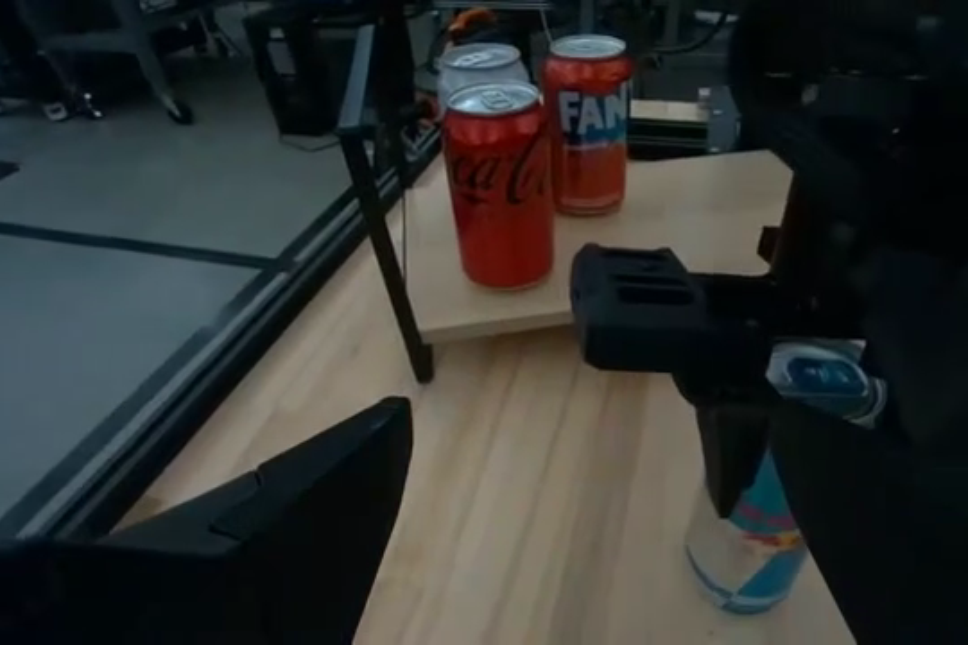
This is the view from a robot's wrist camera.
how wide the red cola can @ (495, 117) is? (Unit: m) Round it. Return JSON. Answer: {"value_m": 0.06}
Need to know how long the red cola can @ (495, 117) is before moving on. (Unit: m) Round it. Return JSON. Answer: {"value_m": 0.13}
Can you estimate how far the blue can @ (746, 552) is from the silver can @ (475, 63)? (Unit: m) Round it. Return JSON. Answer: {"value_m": 0.33}
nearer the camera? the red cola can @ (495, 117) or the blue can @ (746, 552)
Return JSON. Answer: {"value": "blue can"}
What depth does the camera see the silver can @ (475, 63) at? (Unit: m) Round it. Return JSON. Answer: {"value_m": 0.39}
